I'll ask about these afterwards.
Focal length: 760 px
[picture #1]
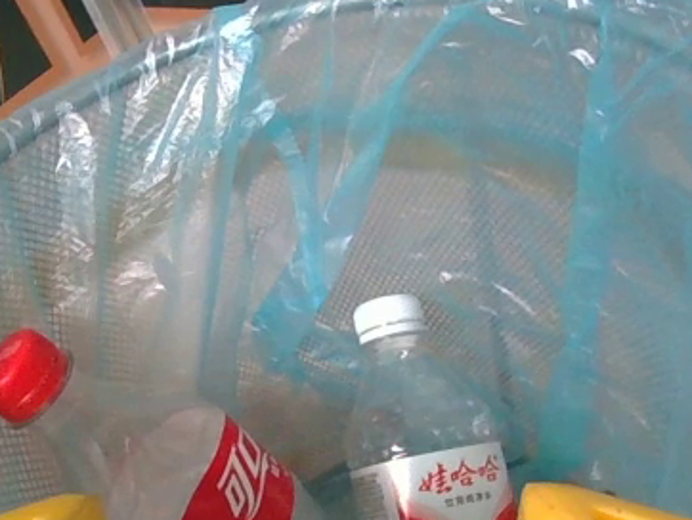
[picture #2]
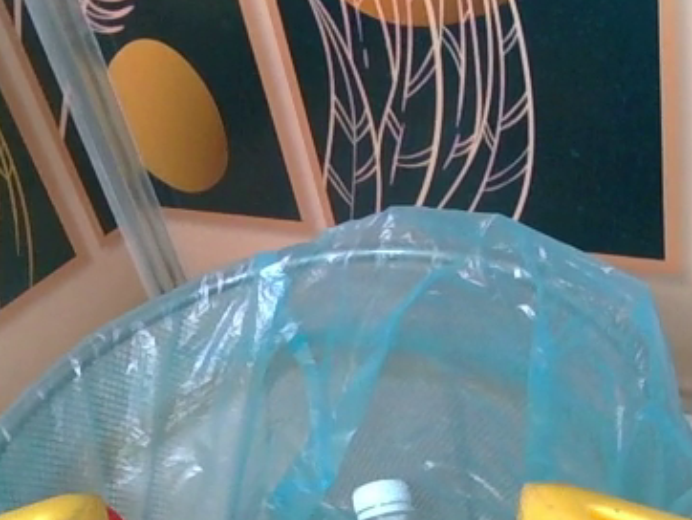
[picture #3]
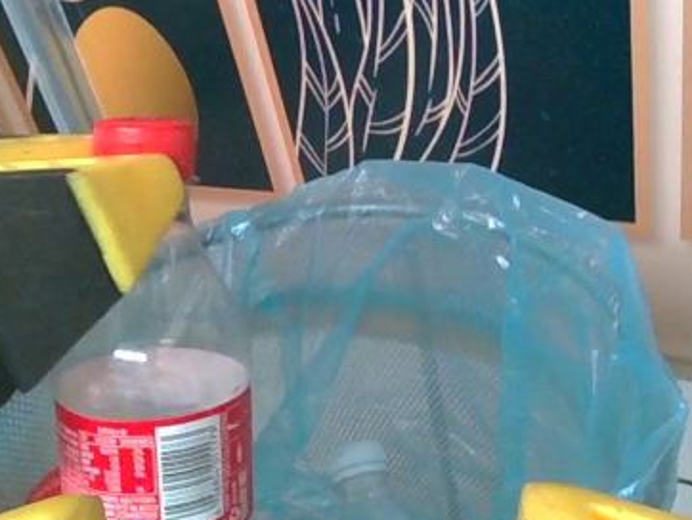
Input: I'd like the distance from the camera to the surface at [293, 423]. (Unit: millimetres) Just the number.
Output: 395
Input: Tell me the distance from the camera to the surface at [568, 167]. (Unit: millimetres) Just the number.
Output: 597
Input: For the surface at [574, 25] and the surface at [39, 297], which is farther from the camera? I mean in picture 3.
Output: surface at [574, 25]
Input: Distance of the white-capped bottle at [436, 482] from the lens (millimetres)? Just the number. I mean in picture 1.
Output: 305
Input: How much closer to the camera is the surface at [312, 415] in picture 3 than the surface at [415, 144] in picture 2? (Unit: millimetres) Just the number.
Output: 261
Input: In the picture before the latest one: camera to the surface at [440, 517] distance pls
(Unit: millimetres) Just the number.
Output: 421
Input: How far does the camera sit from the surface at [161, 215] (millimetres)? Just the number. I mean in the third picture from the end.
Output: 294
